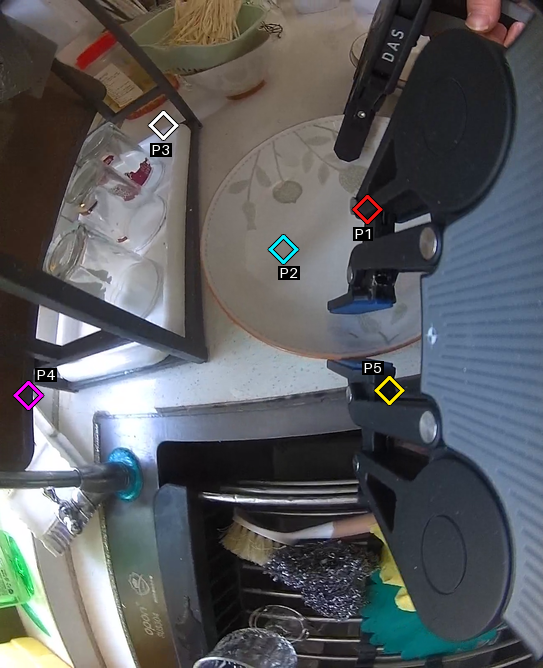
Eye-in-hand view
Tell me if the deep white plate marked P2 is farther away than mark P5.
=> Yes
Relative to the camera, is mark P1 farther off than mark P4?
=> No
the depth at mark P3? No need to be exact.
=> 35 cm
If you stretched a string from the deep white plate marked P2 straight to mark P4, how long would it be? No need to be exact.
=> 20 cm
